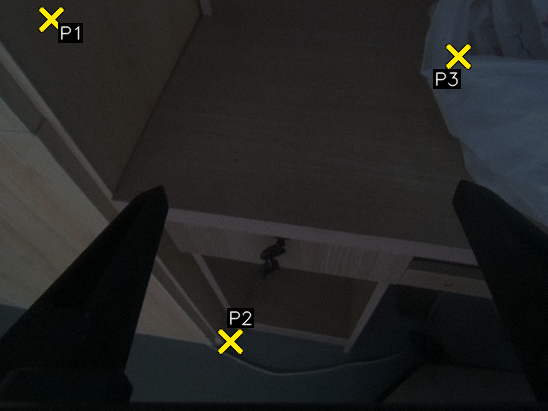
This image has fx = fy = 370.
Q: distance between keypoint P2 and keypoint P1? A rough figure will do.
81 cm
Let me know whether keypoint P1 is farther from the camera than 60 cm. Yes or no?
No
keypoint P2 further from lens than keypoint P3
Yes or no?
Yes
